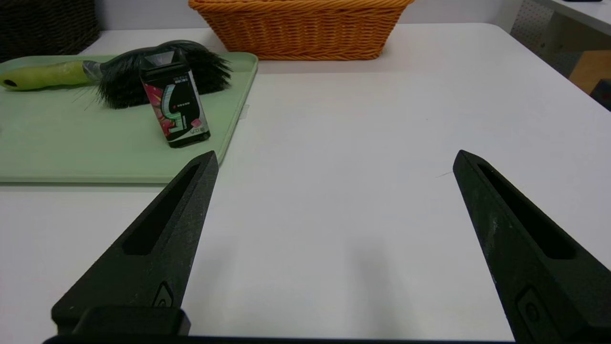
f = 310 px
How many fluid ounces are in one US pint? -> There are 16 US fluid ounces in one US pint.
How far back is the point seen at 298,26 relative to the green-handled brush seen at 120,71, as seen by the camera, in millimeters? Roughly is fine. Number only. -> 69
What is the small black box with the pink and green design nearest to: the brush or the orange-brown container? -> Brush
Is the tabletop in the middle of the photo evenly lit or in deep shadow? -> Fairly evenly lit
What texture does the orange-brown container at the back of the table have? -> Woven, like wicker
